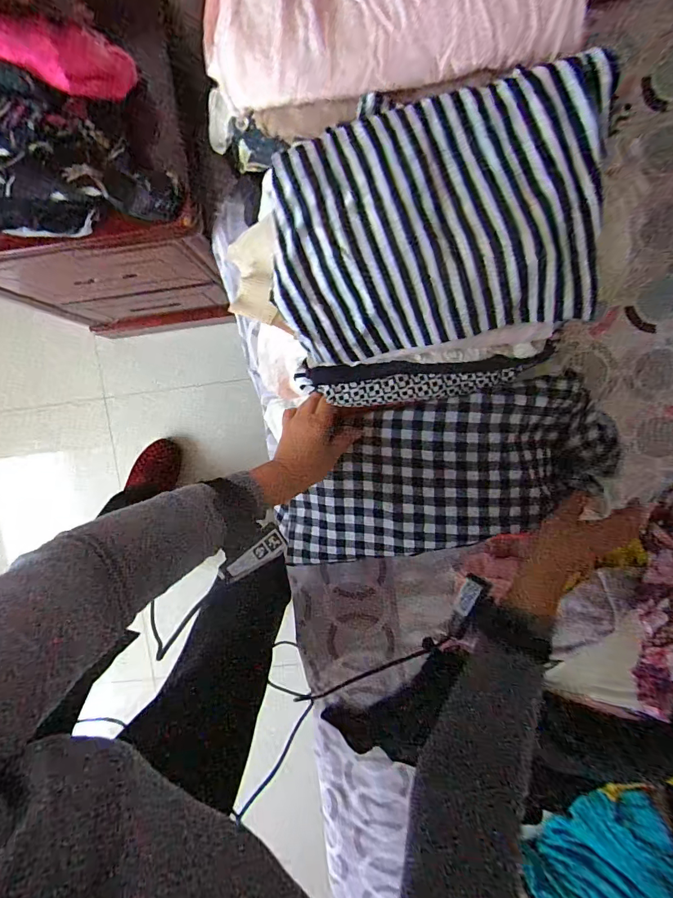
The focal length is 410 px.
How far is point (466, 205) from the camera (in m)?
0.313
